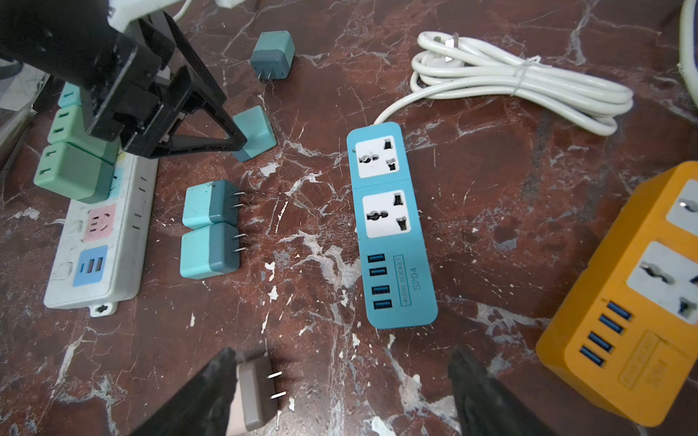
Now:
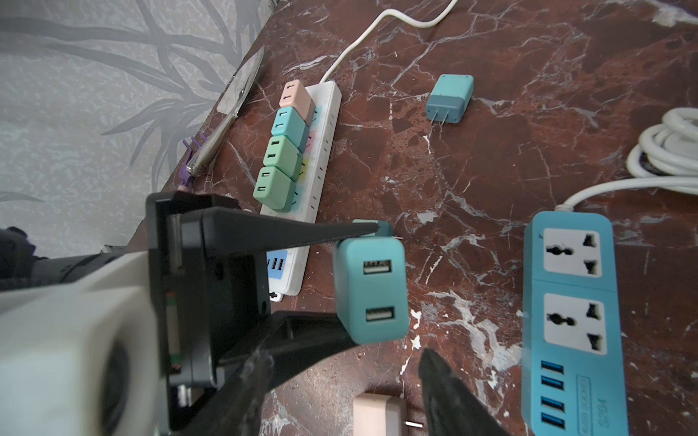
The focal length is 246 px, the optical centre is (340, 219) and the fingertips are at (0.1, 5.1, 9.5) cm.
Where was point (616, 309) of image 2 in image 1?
[412, 193]
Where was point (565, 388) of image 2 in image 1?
[388, 272]
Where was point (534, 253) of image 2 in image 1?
[350, 167]
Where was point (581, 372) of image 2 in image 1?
[396, 252]
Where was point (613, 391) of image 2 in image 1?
[419, 258]
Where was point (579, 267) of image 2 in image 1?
[383, 167]
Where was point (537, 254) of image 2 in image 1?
[353, 167]
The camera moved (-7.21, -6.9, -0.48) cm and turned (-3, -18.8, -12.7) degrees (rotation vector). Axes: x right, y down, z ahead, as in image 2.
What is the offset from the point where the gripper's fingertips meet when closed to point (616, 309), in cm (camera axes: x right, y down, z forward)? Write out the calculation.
Same point in image 1: (412, 193)
Lens distortion: small
Corrected for the turn = (412, 193) rotated by (3, 18.8, 12.7) degrees = (520, 204)
Parallax in y = 204 - 309 = -105 px
Pixels from centre = 204 - 219 = -15 px
Depth = (focal length * move down - pixels from centre * move ahead) / parallax = (246 * (-6.9) - (-15) * (-0.48)) / (-105) = (-1697.4 - 7.2) / (-105) = -1704.6 / (-105) = 16.2 cm
Right of the camera: about 18.3 cm
Down from the camera: about 5.6 cm
Offset = (right, down, depth) - fingertips = (18.3, 5.6, 16.2) - (0.1, 5.1, 9.5) = (18.2, 0.5, 6.7) cm
Would closing now pinch that exact spot? no
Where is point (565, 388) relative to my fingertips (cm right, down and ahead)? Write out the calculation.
Same point in image 1: (388, 272)
Lens distortion: small
Corrected for the turn = (388, 272) rotated by (3, 18.8, 12.7) degrees = (465, 284)
Parallax in y = 284 - 388 = -104 px
Pixels from centre = 284 - 219 = 65 px
Depth = (focal length * move down - pixels from centre * move ahead) / parallax = (246 * (-6.9) - 65 * (-0.48)) / (-104) = (-1697.4 - (-31.2)) / (-104) = -1666.2 / (-104) = 16.0 cm
Right of the camera: about 14.7 cm
Down from the camera: about 10.3 cm
Offset = (right, down, depth) - fingertips = (14.7, 10.3, 16.0) - (0.1, 5.1, 9.5) = (14.6, 5.2, 6.5) cm
Would closing now pinch that exact spot? no
